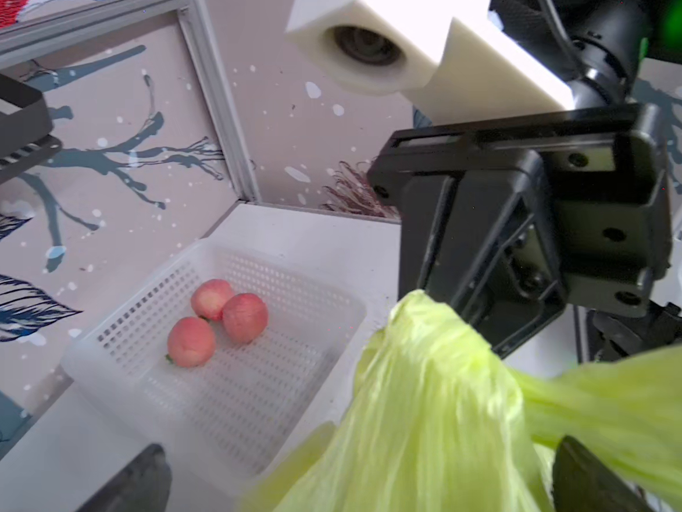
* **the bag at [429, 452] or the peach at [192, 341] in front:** The bag
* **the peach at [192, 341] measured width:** 6.5 cm
